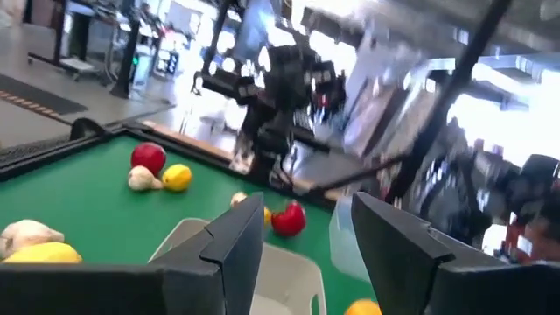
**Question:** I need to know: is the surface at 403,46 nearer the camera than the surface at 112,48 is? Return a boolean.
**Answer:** True

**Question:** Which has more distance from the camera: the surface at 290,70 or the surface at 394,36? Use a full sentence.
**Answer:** From the camera's viewpoint, the farther of the surface at 394,36 and the surface at 290,70 is the surface at 394,36.

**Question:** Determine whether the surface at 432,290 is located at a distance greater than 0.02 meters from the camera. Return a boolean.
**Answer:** True

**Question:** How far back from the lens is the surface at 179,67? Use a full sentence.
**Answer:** Along the camera's viewing axis, the surface at 179,67 is 4.50 meters out.

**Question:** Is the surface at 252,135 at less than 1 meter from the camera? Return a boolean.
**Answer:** True

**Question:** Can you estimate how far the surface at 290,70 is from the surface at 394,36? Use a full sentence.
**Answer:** From the surface at 394,36 to the surface at 290,70 it is 3.31 meters.

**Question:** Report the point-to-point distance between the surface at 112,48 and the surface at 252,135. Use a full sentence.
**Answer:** The 3D distance between the surface at 112,48 and the surface at 252,135 comes to 4.55 meters.

